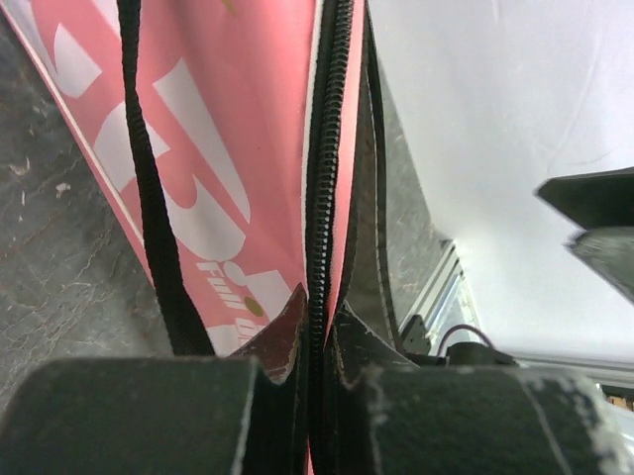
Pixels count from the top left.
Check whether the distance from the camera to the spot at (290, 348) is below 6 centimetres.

no

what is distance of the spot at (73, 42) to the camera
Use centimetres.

23.8 centimetres

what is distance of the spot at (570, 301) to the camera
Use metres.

0.703 metres

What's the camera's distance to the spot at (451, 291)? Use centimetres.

73.0 centimetres

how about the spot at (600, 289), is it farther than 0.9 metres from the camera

no

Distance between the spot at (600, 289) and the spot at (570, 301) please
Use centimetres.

5.6 centimetres

